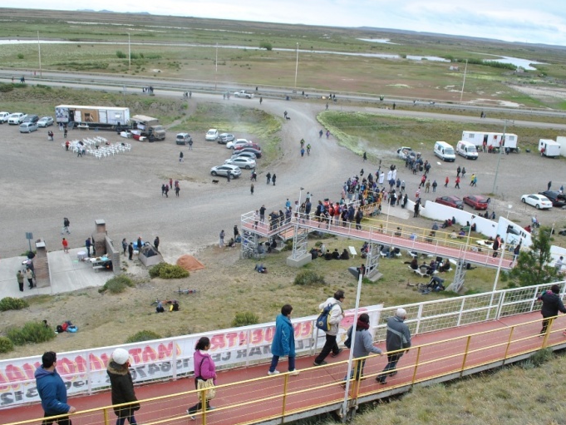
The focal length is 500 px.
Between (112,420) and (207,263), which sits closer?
(112,420)

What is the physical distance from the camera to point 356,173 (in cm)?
4546

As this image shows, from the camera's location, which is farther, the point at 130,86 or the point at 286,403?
the point at 130,86

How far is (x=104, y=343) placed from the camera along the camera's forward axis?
15.9 metres

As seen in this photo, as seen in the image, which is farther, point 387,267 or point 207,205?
point 207,205

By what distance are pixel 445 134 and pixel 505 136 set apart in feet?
24.7

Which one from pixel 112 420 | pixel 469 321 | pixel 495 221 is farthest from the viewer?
pixel 495 221

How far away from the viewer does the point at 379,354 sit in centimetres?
897

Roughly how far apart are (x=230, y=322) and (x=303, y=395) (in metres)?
9.13

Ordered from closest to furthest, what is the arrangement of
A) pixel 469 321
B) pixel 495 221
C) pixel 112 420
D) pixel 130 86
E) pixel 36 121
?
pixel 112 420 < pixel 469 321 < pixel 495 221 < pixel 36 121 < pixel 130 86

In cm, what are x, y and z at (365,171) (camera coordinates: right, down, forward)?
(760, -376, 4651)

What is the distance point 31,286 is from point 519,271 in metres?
21.0

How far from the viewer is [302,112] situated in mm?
64368

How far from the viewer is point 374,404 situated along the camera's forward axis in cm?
936

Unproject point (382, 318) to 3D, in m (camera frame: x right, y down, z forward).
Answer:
(2.44, 2.61, 12.31)

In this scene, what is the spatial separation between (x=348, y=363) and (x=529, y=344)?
16.2 ft

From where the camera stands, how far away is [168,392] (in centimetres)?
929

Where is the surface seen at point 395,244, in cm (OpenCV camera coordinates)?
(538, 155, 2411)

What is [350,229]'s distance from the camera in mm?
25429

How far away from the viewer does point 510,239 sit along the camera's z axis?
28.9m

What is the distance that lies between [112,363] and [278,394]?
118 inches

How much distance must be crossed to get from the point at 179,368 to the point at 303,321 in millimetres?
2679

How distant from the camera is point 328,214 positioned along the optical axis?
93.3 ft
